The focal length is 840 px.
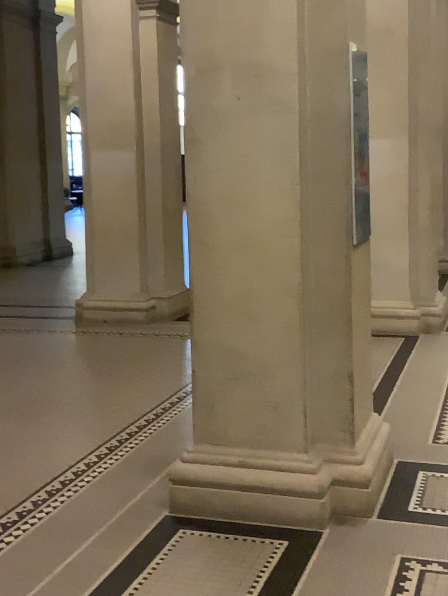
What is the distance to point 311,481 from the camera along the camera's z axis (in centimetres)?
370

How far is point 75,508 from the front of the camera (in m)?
3.89

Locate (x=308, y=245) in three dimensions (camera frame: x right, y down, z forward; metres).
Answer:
(0.37, -0.23, 3.68)

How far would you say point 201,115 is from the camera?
11.9ft

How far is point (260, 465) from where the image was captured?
380 centimetres

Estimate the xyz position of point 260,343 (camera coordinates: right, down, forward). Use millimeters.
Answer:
(164, 198, 3726)

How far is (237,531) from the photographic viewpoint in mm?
3605

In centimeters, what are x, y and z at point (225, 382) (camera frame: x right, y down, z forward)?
(1, 38, 381)

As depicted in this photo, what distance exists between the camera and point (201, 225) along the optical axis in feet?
12.2

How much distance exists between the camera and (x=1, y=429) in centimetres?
492

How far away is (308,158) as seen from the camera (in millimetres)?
3605

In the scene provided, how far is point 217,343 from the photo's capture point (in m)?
3.79
